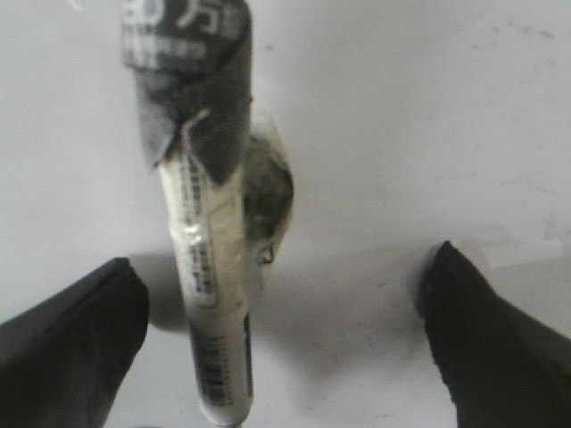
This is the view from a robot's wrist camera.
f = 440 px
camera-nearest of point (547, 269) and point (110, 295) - point (110, 295)
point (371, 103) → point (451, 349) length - 6.0 centimetres
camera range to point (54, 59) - 10.0 centimetres
